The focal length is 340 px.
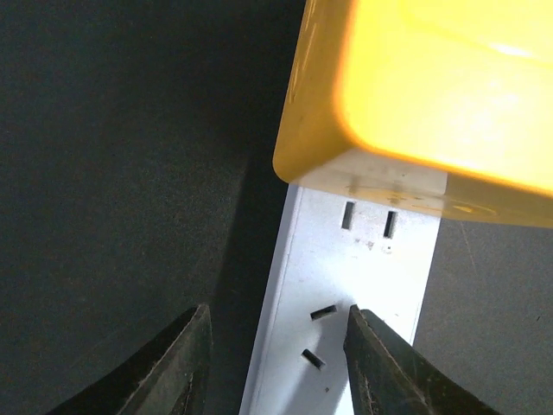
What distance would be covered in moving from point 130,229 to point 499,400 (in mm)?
154

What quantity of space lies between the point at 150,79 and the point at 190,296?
74 mm

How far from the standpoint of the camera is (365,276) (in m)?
0.094

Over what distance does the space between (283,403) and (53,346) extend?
0.079m

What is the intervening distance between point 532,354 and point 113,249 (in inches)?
6.45

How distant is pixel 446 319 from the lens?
0.128 meters

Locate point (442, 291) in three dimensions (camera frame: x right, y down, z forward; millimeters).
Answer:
(63, 31, 127)

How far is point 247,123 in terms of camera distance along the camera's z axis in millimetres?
116

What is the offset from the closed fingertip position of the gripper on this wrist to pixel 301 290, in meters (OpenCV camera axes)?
(0.006, -0.011, -0.003)

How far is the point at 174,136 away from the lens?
0.370ft

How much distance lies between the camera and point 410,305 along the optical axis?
0.317 ft

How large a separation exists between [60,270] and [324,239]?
87 mm

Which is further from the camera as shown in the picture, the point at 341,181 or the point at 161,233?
the point at 161,233

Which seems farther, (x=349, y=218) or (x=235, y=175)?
(x=235, y=175)

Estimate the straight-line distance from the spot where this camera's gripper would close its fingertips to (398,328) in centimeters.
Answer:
3.4

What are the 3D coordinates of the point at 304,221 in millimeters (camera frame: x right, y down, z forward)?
(7, 3, 92)

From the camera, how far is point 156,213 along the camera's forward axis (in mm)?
113

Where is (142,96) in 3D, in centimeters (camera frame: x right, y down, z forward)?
(-4.4, -3.7, 11.1)

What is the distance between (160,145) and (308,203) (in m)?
0.055

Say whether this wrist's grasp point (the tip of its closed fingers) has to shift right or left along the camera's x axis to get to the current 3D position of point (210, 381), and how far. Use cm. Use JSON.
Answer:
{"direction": "left", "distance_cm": 2.4}

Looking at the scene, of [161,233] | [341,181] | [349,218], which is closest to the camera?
[341,181]

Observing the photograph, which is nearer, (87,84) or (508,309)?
(87,84)

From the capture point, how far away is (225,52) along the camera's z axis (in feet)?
0.373

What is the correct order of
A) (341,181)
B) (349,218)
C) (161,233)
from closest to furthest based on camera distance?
(341,181) < (349,218) < (161,233)

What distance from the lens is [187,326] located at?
80 millimetres

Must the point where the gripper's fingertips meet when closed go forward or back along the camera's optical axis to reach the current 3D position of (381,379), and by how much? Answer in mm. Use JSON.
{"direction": "back", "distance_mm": 32}

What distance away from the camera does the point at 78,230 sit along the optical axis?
11.0cm
